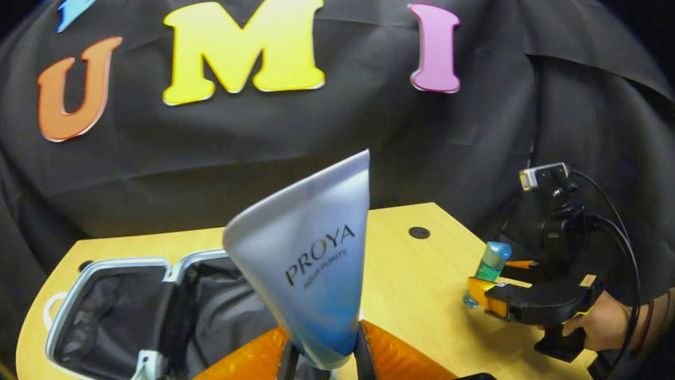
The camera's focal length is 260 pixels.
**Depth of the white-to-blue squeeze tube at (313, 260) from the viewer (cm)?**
7.7 cm

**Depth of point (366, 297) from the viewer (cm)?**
38.0 cm

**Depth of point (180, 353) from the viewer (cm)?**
22.6 cm

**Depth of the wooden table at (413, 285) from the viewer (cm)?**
40.7 cm

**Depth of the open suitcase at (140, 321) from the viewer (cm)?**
24.1 cm

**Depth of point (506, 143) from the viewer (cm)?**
70.8 cm

